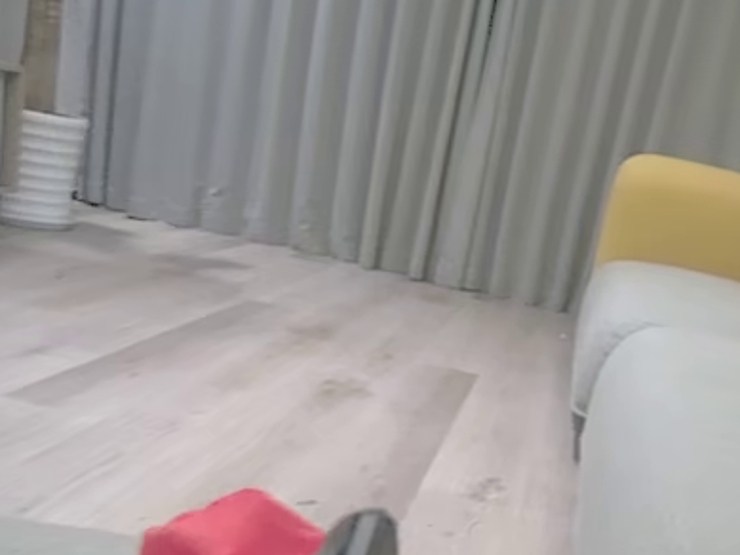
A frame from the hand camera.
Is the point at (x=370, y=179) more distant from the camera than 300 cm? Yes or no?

yes

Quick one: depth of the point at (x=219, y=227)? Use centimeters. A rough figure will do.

395 cm from the camera.

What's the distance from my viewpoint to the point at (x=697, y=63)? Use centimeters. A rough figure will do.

352 cm from the camera.

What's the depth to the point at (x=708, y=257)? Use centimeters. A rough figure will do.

It's 274 cm away.

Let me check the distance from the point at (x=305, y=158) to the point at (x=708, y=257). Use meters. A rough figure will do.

approx 1.71 m

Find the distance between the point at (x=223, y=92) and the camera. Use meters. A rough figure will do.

3.90 m or so.

